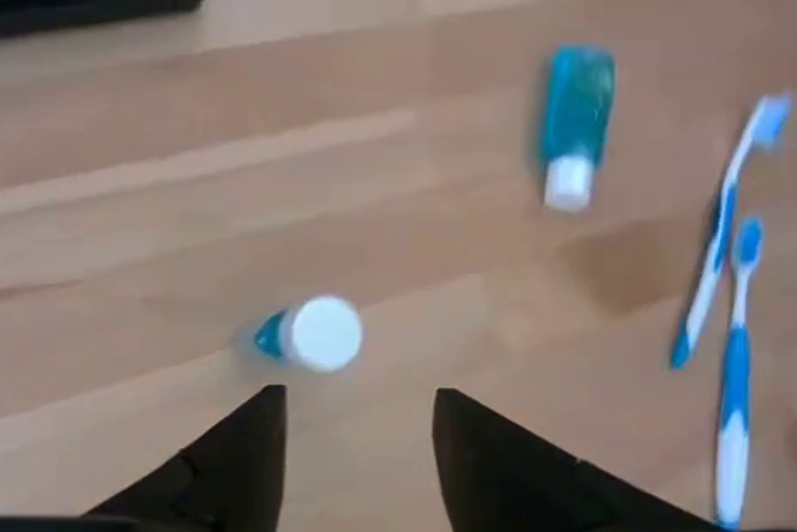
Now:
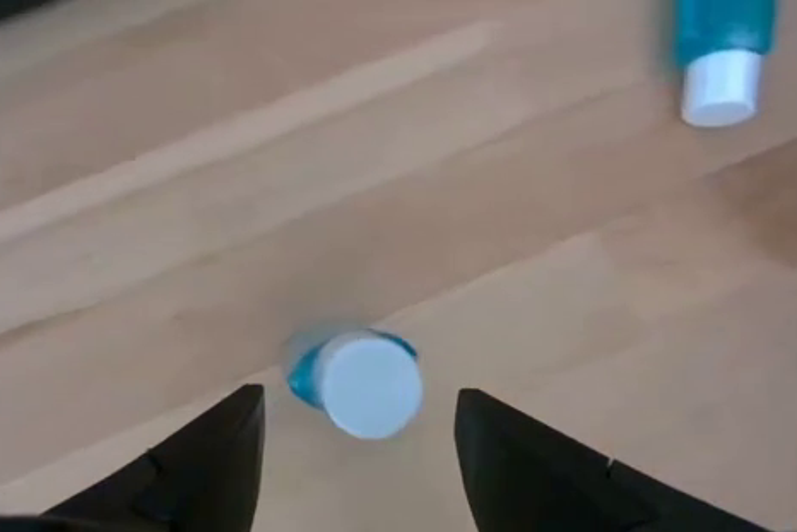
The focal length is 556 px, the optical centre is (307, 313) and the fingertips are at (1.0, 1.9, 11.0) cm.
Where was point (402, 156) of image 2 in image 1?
[341, 197]
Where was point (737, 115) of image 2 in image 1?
[578, 205]
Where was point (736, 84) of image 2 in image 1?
[578, 182]
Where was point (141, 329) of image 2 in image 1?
[111, 306]
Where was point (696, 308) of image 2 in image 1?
[546, 342]
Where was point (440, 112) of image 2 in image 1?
[372, 168]
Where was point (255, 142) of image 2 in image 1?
[226, 168]
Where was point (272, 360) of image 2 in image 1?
[223, 344]
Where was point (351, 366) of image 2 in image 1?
[315, 321]
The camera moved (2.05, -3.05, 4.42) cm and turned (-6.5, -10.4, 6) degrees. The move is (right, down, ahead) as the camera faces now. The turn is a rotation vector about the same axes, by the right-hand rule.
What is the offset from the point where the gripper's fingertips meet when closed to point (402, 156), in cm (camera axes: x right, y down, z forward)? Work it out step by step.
Match in image 1: (341, 197)
Lens distortion: small
Without the rotation = (341, 197) rotated by (6.5, 10.4, -6) degrees = (431, 117)
Disparity in y = 117 - 156 = -39 px
Pixels from centre = 117 - 313 = -196 px
Depth = (focal length * move down - pixels from centre * move ahead) / disparity = (556 * (-3.05) - (-196) * 4.42) / (-39) = (-1695.8 - (-866.32)) / (-39) = -829.48 / (-39) = 21.3 cm
Right of the camera = (x - centre x) * depth / focal length = (402 - 307) * 21.3 / 556 = 3.6 cm
Down from the camera = (y - centre y) * depth / focal length = (156 - 313) * 21.3 / 556 = -6.0 cm
From the fingertips = (right, down, depth) - fingertips = (3.6, -6.0, 21.3) - (1.0, 1.9, 11.0) = (2.6, -7.9, 10.3) cm
Between the fingers? no
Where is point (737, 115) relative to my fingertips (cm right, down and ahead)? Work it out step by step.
Match in image 1: (578, 205)
Lens distortion: small
Without the rotation = (578, 205) rotated by (6.5, 10.4, -6) degrees = (710, 82)
Disparity in y = 82 - 115 = -33 px
Pixels from centre = 82 - 313 = -231 px
Depth = (focal length * move down - pixels from centre * move ahead) / disparity = (556 * (-3.05) - (-231) * 4.42) / (-33) = (-1695.8 - (-1021.02)) / (-33) = -674.78 / (-33) = 20.4 cm
Right of the camera: about 16.0 cm
Down from the camera: about -7.4 cm
From the fingertips = (right, down, depth) - fingertips = (16.0, -7.4, 20.4) - (1.0, 1.9, 11.0) = (15.0, -9.3, 9.4) cm
Between the fingers? no
